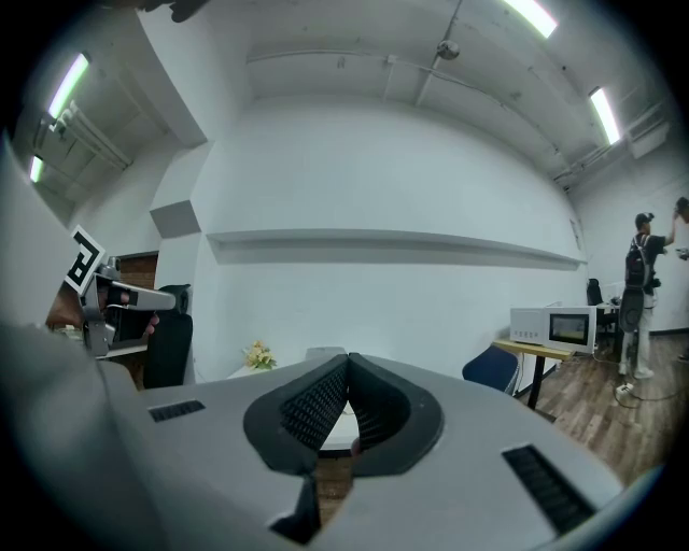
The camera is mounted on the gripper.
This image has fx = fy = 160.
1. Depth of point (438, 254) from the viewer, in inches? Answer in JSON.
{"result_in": 40.4}
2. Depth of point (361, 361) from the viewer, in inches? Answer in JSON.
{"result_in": 3.7}
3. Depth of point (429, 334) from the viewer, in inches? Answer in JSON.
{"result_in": 37.0}
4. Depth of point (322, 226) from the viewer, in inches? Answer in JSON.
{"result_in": 32.4}
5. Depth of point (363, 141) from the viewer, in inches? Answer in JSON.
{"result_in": 38.2}
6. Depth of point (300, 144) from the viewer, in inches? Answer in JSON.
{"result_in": 36.4}
